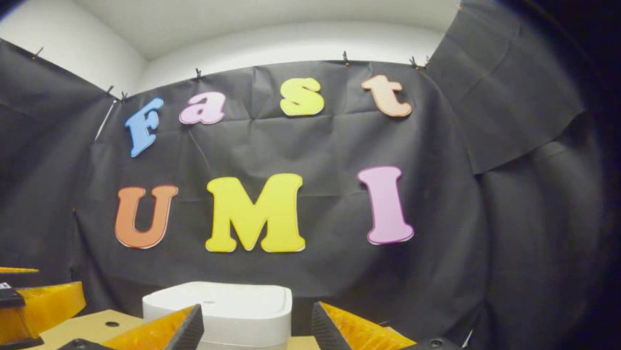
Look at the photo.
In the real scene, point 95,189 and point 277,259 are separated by 0.956 m, point to point.
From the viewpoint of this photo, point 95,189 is 0.740 m away.
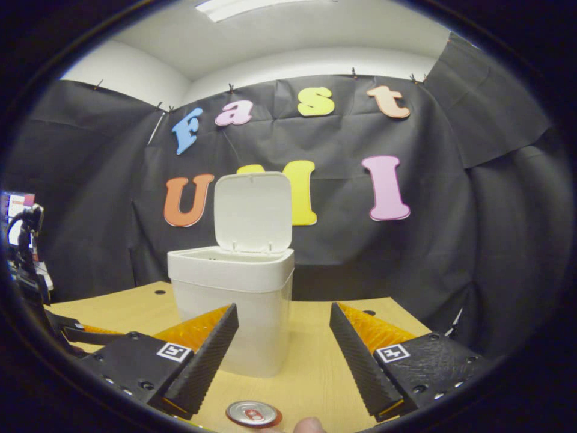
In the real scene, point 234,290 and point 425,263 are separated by 0.737 m, point to point.
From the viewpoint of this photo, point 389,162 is 0.673 m away.
